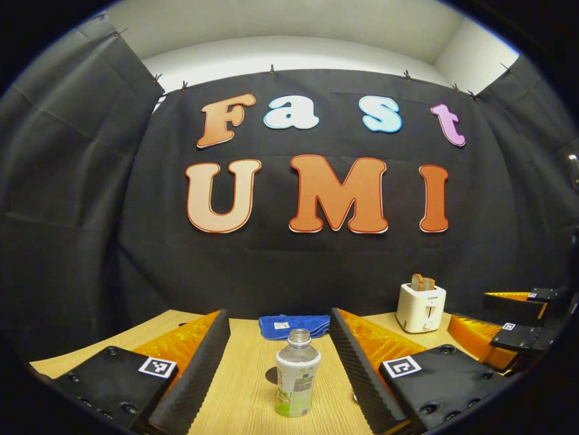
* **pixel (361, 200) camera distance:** 0.72 metres
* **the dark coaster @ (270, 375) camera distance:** 0.33 metres
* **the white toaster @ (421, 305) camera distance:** 0.49 metres
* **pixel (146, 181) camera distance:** 0.78 metres
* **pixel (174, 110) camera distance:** 0.90 metres
